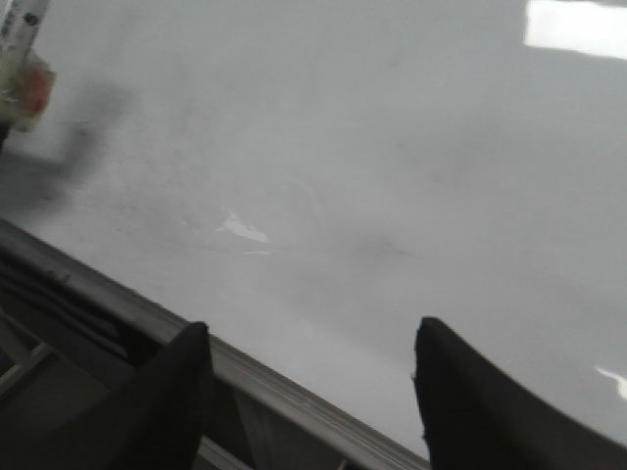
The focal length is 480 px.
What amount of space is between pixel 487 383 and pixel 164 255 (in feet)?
0.828

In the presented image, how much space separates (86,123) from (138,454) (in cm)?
31.2

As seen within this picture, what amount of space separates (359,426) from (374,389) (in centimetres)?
2.0

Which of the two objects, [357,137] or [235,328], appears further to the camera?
[235,328]

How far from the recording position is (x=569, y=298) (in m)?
0.213

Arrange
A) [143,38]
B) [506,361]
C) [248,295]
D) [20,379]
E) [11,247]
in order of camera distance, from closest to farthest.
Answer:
1. [506,361]
2. [248,295]
3. [143,38]
4. [11,247]
5. [20,379]

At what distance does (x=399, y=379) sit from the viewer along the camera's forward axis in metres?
0.242

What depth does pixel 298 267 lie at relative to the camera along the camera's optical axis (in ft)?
0.872

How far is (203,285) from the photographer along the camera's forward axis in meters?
0.290

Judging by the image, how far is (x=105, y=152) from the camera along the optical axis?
1.065ft

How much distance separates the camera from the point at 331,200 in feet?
0.851

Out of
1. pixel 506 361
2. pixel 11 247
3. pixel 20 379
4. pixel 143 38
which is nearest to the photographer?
pixel 506 361

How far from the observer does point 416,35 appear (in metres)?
0.243

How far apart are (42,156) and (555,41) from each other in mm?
333

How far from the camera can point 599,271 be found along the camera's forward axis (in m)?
0.209

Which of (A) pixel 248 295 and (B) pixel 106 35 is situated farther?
(B) pixel 106 35

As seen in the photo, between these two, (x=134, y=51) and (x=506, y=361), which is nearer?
(x=506, y=361)

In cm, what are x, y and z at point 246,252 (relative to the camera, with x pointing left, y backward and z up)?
(4.1, -27.9, -1.6)

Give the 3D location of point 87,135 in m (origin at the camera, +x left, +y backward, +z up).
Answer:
(0.158, -0.332, 0.061)

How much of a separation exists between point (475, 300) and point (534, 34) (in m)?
0.125

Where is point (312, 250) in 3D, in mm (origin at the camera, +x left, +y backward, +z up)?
(3, -263, -14)

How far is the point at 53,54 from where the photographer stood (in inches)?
13.70

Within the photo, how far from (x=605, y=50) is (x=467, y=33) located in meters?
0.060
